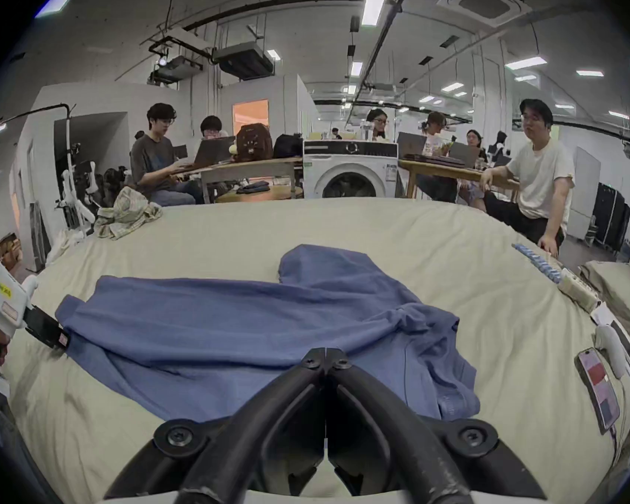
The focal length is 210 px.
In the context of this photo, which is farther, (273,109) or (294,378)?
(273,109)

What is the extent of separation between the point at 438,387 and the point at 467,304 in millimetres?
171

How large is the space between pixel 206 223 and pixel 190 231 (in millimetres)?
70

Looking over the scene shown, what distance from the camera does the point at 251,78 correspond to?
14.594 feet

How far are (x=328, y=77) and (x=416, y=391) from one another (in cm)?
794.6

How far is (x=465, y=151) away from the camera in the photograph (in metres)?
1.32

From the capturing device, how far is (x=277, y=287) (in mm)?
301

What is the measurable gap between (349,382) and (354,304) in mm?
216

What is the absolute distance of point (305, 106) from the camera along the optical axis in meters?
5.54

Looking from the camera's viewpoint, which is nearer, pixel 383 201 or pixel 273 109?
pixel 383 201

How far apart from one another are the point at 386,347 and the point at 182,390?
0.23m

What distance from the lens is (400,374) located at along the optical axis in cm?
18.3

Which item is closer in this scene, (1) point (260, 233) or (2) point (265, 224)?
(1) point (260, 233)

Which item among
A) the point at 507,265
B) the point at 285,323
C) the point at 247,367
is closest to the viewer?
the point at 247,367

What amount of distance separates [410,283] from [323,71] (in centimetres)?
753.7

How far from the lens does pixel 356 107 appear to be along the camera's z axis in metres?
6.07

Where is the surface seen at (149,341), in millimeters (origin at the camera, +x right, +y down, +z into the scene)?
(-235, 124, 221)

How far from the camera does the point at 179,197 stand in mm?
1322

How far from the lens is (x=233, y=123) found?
505.5cm

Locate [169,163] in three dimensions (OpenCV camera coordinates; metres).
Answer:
(-1.229, -0.751, 1.420)

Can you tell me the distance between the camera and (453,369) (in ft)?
0.58

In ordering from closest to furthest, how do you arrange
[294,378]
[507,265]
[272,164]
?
[294,378] < [507,265] < [272,164]

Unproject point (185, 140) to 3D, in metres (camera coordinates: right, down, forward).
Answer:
(-3.549, -3.026, 4.555)
